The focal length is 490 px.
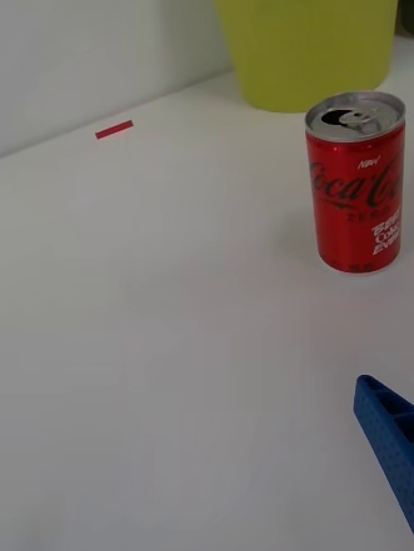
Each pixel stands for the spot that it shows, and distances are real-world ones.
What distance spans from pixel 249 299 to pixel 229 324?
2.4 centimetres

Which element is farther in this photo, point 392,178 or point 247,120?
point 247,120

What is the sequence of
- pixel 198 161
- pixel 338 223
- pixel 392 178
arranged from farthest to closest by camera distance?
pixel 198 161
pixel 338 223
pixel 392 178

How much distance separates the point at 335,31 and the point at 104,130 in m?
0.281

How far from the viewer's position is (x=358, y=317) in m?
0.293

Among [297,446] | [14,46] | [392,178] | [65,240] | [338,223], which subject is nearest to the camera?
[297,446]

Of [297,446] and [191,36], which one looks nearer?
[297,446]

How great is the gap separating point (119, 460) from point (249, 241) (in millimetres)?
182

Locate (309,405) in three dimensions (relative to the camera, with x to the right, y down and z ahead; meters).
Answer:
(0.052, 0.066, 0.257)

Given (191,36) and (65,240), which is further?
(191,36)

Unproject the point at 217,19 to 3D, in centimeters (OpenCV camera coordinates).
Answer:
(1.2, -29.9, 56.1)

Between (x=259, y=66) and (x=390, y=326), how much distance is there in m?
0.305

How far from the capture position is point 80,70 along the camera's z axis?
555 millimetres

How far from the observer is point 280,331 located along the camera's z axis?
0.982ft

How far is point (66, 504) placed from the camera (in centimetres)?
24.7

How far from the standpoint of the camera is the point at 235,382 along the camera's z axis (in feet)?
0.913

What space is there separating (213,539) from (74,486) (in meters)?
0.079

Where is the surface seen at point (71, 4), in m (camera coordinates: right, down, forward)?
(-0.145, -0.292, 0.507)

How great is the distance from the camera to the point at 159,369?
11.79 inches

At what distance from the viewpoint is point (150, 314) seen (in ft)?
1.106

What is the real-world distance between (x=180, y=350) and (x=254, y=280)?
0.072 m

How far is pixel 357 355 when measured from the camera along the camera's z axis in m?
0.273

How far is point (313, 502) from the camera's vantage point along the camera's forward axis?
22.0 centimetres
